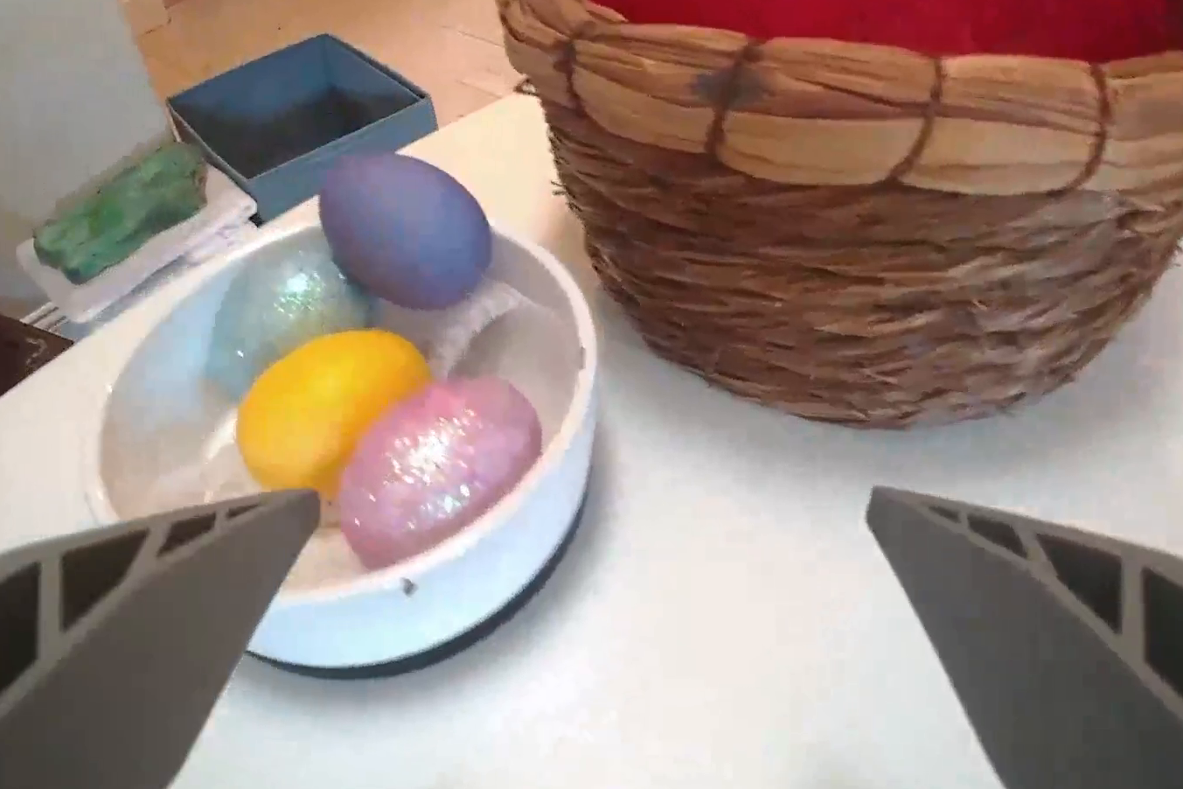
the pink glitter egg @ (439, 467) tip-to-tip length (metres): 0.054
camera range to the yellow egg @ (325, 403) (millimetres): 215
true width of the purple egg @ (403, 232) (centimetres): 5.2
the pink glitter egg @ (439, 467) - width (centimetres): 3.6
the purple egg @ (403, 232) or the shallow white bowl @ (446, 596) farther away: purple egg
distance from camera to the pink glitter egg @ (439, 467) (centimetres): 19.5
